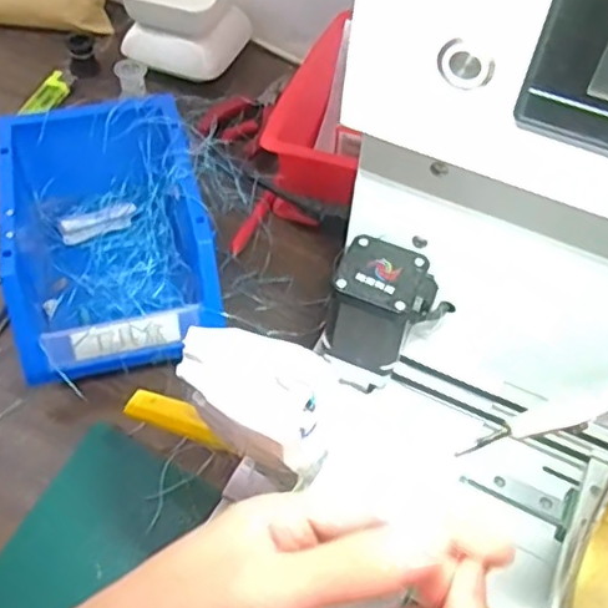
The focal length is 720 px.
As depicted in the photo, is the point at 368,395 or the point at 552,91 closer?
the point at 552,91

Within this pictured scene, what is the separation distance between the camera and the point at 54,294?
1.572 feet

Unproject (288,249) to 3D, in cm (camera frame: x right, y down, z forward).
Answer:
(-1.2, -4.0, 52.4)

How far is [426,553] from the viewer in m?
0.239

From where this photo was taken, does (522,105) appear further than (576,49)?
Yes

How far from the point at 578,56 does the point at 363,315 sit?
0.559ft

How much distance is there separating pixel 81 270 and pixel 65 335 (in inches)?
3.41

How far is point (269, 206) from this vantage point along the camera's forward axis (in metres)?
0.535

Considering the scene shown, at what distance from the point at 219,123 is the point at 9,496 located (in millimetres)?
318

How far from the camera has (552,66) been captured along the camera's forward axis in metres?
0.238

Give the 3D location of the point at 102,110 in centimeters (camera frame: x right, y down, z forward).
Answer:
(-13.9, -13.4, 48.5)

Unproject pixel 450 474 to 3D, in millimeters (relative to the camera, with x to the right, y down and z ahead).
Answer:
(78, 91, 392)

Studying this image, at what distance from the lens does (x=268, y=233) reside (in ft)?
1.723

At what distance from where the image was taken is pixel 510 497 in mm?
391

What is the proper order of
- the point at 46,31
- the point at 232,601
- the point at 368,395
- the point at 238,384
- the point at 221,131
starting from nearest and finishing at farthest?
the point at 232,601, the point at 238,384, the point at 368,395, the point at 221,131, the point at 46,31

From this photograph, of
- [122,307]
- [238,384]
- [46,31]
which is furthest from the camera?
[46,31]

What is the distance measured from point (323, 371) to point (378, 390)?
0.103m

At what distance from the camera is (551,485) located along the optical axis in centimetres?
39.7

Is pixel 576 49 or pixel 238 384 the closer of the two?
pixel 576 49

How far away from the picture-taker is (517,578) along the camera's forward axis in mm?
367

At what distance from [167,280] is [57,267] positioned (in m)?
0.084

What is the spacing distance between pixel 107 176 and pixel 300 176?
14.4 centimetres

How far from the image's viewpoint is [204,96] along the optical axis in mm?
627
